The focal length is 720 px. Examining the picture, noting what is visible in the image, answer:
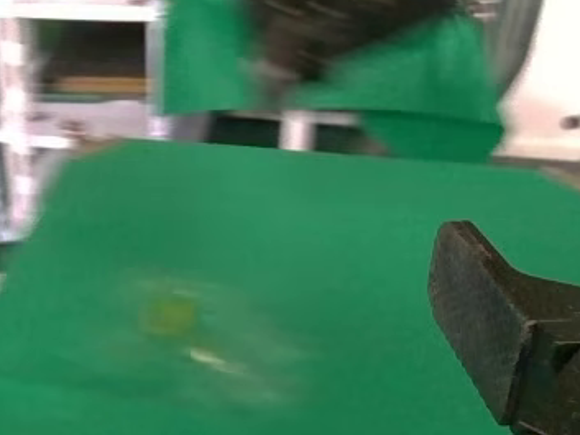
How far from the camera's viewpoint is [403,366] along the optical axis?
601mm

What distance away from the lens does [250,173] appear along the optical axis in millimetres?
803

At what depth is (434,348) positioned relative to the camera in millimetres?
621

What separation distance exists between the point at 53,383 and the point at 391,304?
0.987 ft

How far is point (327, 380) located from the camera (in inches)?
22.80

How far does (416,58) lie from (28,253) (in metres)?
1.062

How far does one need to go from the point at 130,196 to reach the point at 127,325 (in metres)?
0.192

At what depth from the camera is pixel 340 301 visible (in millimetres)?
654

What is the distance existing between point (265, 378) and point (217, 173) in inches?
11.52

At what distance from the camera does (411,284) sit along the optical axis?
0.685 meters

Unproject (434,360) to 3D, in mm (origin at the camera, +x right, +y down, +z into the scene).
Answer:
(112, 115, 610)

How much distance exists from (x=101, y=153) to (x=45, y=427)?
382mm

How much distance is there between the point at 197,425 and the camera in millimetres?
524

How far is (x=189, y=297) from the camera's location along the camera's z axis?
634mm

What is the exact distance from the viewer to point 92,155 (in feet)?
2.623

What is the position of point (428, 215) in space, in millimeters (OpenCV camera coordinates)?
(137, -2, 773)

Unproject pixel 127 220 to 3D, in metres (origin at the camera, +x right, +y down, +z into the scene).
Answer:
(-0.165, 0.004, 0.710)

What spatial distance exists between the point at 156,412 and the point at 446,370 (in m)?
0.233
